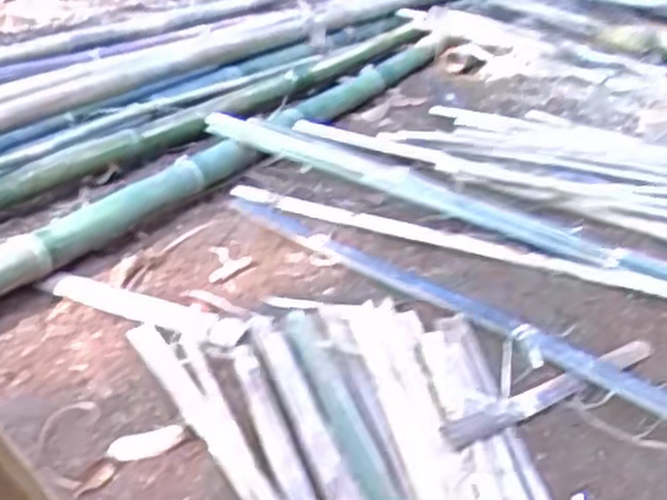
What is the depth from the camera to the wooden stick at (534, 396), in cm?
104.4
